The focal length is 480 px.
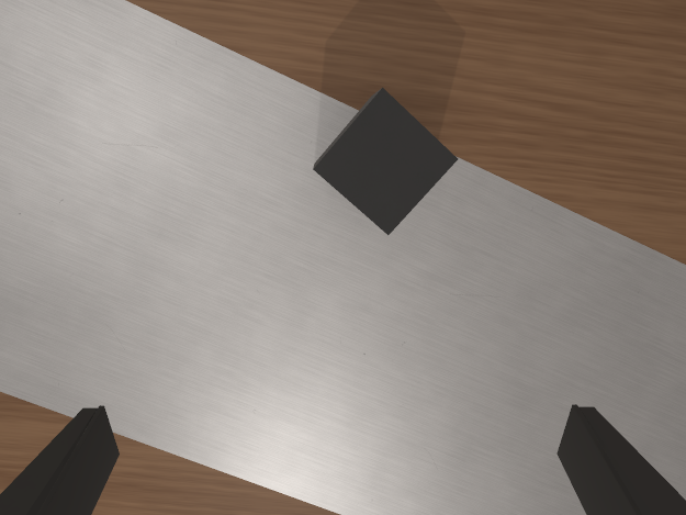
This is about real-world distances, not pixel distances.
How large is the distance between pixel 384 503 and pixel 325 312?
13.8cm

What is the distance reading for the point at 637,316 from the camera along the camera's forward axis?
289mm

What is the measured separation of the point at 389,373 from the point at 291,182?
0.128 metres

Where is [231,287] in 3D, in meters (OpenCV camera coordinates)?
(-0.064, 0.017, 0.274)

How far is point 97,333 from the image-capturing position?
0.909 ft

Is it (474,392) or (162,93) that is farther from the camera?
(474,392)

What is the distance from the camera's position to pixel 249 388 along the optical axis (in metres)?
0.290

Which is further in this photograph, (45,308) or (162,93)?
(45,308)

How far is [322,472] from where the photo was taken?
30.7cm

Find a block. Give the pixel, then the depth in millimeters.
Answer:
(384,161), 215 millimeters

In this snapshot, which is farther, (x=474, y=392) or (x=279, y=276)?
(x=474, y=392)

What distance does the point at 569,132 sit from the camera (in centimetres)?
26.1

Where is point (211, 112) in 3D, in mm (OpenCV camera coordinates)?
(-69, -75, 250)

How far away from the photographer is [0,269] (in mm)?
265

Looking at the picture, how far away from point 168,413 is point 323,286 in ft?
0.409

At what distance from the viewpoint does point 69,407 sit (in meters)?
0.288

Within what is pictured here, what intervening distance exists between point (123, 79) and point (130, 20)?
2.8 cm

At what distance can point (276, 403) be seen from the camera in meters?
0.293
